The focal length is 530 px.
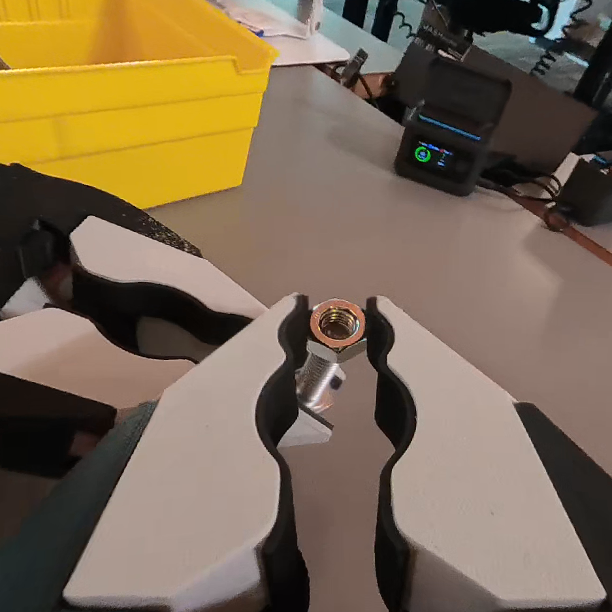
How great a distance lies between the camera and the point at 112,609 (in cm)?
6.2

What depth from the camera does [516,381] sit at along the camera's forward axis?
1.033 ft

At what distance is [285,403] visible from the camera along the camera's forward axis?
0.352 feet

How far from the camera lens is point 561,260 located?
42.9cm

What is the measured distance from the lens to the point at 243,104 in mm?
369

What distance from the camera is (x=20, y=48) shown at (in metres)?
0.45

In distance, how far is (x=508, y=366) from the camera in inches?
12.76

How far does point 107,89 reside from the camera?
0.30 metres

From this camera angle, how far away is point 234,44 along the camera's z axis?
1.258 ft
